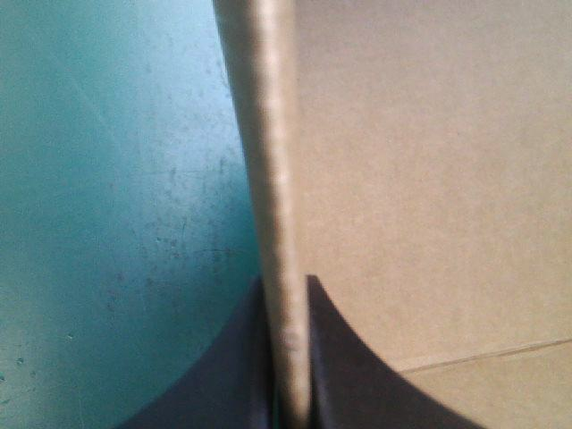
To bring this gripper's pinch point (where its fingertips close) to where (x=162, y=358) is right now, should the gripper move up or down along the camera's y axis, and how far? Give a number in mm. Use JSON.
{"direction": "down", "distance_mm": 72}

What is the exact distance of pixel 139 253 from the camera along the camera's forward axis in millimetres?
284

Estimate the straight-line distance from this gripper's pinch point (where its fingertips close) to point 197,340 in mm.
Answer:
183

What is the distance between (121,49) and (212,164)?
9.9 centimetres

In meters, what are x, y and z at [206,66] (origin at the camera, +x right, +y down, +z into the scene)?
(-0.053, -0.088, 0.308)

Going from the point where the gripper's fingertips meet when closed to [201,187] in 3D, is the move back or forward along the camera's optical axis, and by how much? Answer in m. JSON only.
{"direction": "forward", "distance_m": 0.176}

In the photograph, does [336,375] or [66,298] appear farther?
[66,298]

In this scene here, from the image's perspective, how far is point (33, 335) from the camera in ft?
0.879

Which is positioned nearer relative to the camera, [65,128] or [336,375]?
[336,375]

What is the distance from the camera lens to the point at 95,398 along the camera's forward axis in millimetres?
269

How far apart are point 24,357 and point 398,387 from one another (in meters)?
0.270

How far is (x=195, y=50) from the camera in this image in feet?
1.012

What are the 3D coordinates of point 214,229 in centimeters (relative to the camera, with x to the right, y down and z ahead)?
(-4.5, 2.5, 29.4)

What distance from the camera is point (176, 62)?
12.03 inches

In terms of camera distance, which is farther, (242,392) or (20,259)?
(20,259)

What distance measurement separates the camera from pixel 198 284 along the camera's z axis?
0.943 ft

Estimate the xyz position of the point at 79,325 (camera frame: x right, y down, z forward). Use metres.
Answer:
(-0.124, 0.082, 0.273)

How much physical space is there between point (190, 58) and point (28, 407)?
24.0cm

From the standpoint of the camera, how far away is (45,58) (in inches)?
11.49

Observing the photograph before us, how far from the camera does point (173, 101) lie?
0.989ft

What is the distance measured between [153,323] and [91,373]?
4.5cm

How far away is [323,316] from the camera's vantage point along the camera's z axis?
92 mm

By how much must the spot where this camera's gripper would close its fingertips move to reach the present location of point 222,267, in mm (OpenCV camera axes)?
(-42, 18, 171)

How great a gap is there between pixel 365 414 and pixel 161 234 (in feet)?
0.803
